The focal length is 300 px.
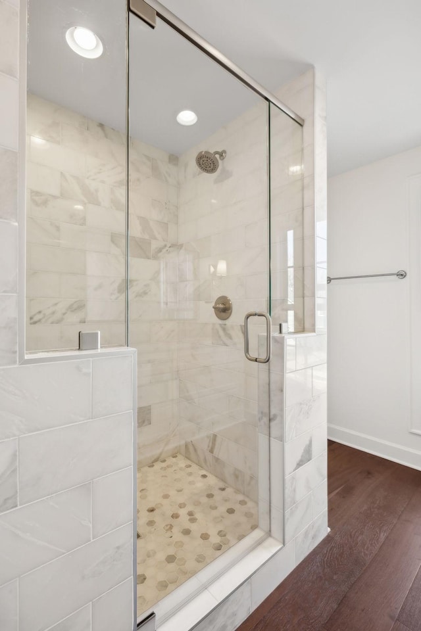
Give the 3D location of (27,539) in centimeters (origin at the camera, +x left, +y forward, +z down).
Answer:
(40, 65, 49)

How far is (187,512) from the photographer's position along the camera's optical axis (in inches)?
51.3

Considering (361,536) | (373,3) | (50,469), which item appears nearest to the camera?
(50,469)

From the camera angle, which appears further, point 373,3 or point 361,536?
point 361,536

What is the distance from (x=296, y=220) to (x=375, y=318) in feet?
4.41

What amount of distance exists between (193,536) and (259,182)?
1.56 metres

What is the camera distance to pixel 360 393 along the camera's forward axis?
2475mm

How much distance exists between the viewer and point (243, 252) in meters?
1.38

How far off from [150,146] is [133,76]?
25 centimetres

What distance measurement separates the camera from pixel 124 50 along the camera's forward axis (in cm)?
92

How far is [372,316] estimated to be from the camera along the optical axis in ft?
7.84

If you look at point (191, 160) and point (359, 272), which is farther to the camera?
point (359, 272)

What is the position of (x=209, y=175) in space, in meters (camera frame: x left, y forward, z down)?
(0.00, 1.38, -0.65)

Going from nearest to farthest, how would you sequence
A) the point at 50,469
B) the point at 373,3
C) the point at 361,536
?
the point at 50,469 → the point at 373,3 → the point at 361,536

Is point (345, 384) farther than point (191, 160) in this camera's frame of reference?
Yes

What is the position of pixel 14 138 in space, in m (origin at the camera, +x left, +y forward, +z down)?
(0.42, 0.63, -0.38)

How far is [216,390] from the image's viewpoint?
1.43 meters

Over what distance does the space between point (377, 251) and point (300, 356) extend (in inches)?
59.5

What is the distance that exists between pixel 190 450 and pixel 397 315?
6.00 feet

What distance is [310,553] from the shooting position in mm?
1399

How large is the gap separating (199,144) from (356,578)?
78.9 inches

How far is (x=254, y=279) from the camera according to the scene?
1365 millimetres

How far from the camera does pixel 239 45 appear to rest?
1.34 meters
